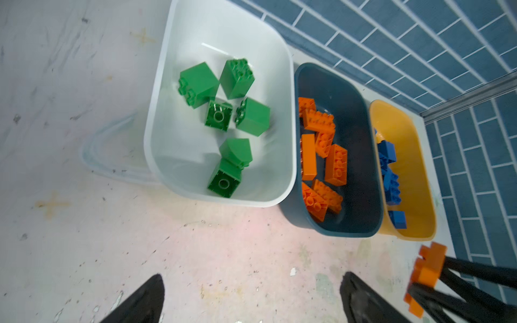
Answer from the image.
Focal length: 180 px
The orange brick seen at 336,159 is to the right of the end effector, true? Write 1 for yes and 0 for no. 1
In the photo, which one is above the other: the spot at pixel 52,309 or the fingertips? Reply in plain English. In the photo, the fingertips are above the spot at pixel 52,309.
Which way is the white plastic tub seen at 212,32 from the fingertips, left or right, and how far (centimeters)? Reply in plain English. Measured sideways from the fingers, the position of the white plastic tub seen at 212,32 is 5.3 centimeters left.
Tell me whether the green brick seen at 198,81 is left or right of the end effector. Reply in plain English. The lateral correction needed for the green brick seen at 198,81 is to the left.
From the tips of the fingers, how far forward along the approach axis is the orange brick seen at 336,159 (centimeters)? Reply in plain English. The remaining forward travel before the fingers are even with the orange brick seen at 336,159 is 23.9 centimeters.
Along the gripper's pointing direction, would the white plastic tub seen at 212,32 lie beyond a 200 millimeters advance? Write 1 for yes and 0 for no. 1
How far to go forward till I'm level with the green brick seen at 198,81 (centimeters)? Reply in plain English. Looking down the gripper's axis, the fingertips are behind the green brick seen at 198,81 by 19.2 centimeters.
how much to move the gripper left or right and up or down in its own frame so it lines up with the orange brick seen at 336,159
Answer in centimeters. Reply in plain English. The in-plane displacement from the gripper axis to the orange brick seen at 336,159 amounts to 15.6 centimeters right and 3.5 centimeters down.
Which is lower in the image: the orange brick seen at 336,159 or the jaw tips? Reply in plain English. The jaw tips are lower in the image.
